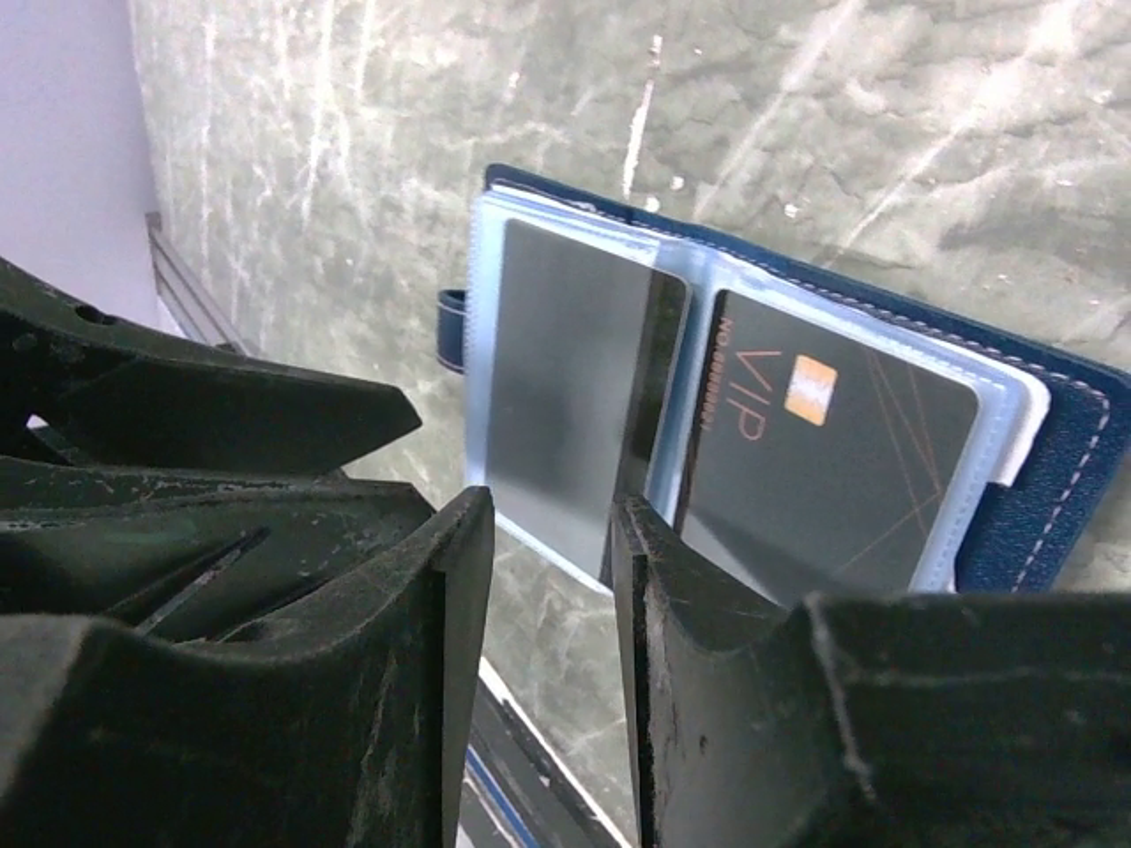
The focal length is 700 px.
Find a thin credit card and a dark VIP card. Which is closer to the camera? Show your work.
Thin credit card: pixel (584, 371), depth ≈ 16.4 cm
Dark VIP card: pixel (826, 440), depth ≈ 12.3 cm
Comparison: 12.3 < 16.4
Answer: dark VIP card
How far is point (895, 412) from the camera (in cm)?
11.2
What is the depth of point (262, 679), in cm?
4.8
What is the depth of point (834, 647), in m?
0.037
